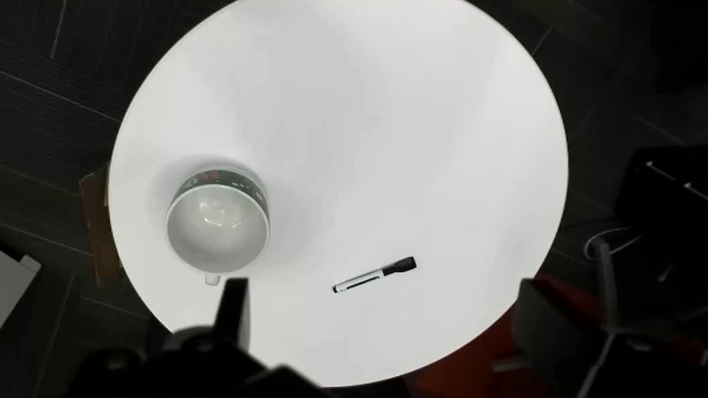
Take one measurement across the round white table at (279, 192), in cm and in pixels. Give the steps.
Physical size ≈ 59.8 cm
Edge pixels: (108, 192), (566, 192)
Size in the image = 566 - 108 = 458 px
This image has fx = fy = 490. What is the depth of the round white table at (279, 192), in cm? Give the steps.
Distance from the camera = focal length × physical size / size in the image = 490 × 59.8 / 458 = 64.0 cm
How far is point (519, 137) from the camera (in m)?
0.617
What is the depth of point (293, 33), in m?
0.541
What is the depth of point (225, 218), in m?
0.638
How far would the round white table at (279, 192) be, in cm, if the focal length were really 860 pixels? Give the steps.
Distance from the camera = focal length × physical size / size in the image = 860 × 59.8 / 458 = 112.3 cm
